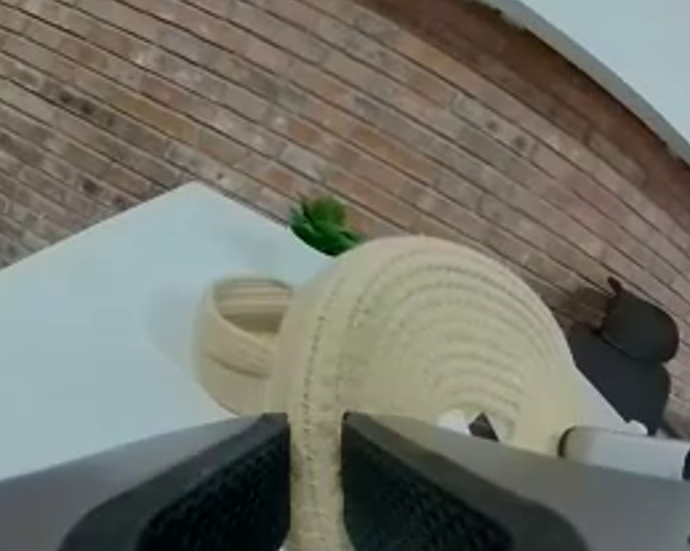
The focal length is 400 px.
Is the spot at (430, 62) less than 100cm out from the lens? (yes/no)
Yes

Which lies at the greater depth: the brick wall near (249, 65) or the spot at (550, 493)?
It would be the brick wall near (249, 65).

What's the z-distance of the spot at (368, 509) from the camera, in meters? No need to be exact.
Approximately 0.10m.

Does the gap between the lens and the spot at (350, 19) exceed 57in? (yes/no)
No

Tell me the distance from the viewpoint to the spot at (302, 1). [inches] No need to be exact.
Depth: 30in.

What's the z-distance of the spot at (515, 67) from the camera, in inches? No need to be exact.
It's about 33in away.

